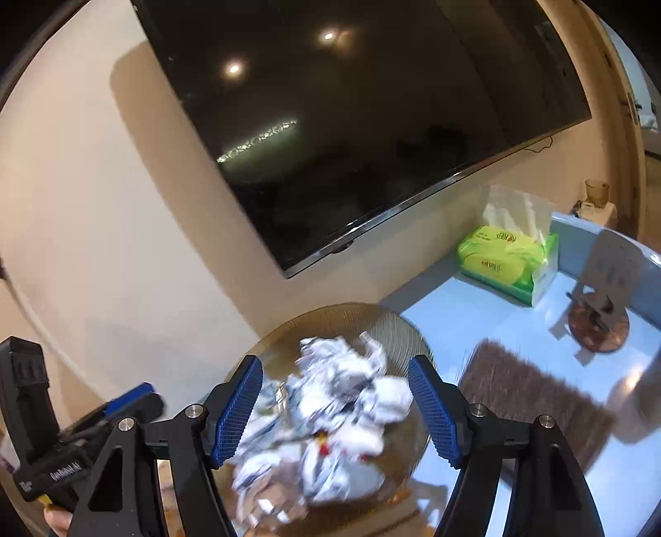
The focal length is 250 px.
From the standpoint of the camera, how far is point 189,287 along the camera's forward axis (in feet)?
1.012

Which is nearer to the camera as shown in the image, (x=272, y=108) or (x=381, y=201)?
(x=272, y=108)

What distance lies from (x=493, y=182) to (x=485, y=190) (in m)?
0.153

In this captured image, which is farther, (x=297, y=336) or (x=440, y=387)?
(x=297, y=336)

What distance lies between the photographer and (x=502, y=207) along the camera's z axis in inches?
10.93

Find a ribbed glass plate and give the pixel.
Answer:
[331, 314]

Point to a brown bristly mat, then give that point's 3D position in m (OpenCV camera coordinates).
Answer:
[529,397], at (0.173, 0.093, 0.161)

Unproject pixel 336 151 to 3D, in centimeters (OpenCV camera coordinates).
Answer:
(0.2, -12.4, 20.3)

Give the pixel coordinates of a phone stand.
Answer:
(603, 289)

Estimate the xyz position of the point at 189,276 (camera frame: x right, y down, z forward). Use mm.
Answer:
(-194, -20, 303)

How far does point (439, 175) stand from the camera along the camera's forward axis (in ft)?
0.780

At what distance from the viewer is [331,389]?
210 millimetres

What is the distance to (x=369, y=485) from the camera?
152mm

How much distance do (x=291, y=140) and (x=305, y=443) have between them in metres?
0.250

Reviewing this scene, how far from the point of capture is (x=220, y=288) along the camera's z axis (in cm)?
32.4

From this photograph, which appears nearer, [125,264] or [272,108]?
[272,108]

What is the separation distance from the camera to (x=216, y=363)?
364 millimetres

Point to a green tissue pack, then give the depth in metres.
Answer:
(508, 264), 0.263 metres

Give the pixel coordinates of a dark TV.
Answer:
(351, 124)

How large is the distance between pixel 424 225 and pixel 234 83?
337 millimetres

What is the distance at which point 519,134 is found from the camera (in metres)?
0.245

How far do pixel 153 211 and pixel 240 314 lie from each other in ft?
0.626
